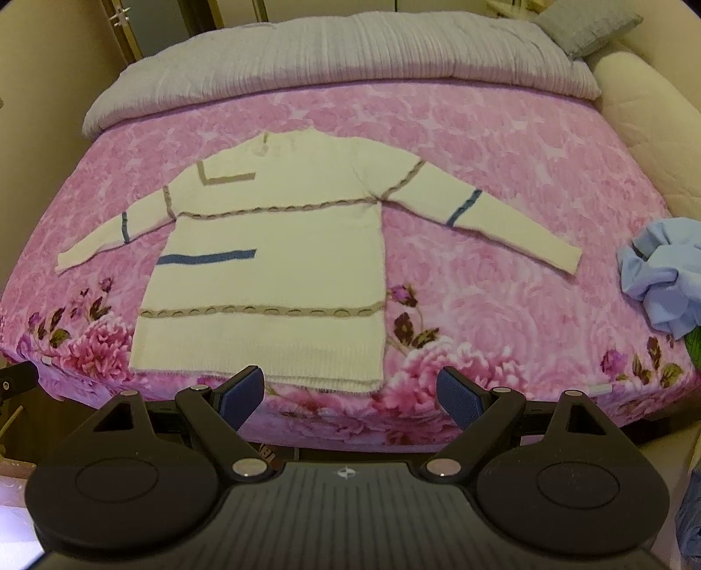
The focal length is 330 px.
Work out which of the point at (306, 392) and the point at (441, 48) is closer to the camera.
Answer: The point at (306, 392)
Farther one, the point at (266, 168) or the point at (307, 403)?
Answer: The point at (266, 168)
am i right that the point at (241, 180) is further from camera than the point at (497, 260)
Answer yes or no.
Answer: Yes
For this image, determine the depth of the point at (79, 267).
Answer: 60.5 centimeters
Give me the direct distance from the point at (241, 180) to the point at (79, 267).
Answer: 46.9 centimeters
